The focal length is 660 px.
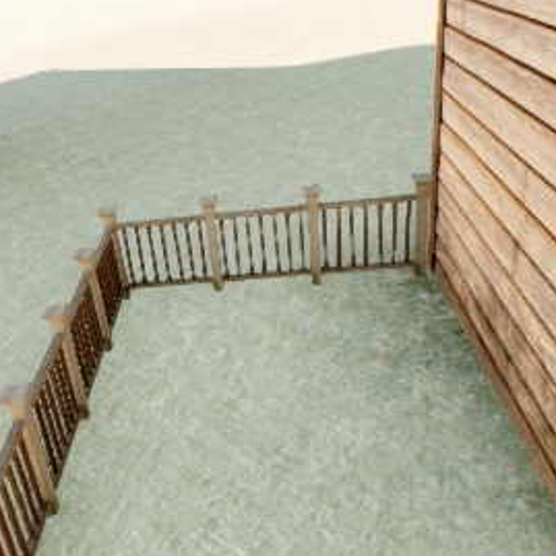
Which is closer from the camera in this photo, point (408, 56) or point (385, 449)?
point (385, 449)

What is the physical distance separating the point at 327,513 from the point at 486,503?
3.14 ft

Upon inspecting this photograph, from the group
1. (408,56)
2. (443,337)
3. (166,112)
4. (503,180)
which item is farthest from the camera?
(408,56)

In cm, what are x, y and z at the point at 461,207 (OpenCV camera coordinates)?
(144, -58, 587)

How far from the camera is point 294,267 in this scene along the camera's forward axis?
7.35 meters

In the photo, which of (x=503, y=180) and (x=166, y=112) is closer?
(x=503, y=180)

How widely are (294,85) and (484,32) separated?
1045 cm

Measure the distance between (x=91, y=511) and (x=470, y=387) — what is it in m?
2.97

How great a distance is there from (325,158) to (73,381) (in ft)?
21.2

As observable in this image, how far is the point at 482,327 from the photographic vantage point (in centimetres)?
557

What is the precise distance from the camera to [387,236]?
786cm

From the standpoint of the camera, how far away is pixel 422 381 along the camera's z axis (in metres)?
5.50

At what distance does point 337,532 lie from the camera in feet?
13.8

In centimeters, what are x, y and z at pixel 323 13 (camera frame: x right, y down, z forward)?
(141, -950, 2464)

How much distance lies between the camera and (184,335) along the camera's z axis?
20.5 ft

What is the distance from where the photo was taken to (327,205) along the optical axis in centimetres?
659

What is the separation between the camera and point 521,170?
14.7 feet

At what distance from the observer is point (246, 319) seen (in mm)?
6455

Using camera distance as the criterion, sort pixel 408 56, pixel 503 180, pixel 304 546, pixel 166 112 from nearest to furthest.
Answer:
pixel 304 546, pixel 503 180, pixel 166 112, pixel 408 56

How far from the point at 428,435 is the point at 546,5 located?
2.79 metres

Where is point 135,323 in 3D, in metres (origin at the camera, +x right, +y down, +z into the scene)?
(-1.46, 0.46, 6.50)

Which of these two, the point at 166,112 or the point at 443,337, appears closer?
the point at 443,337

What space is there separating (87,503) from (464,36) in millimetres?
4448
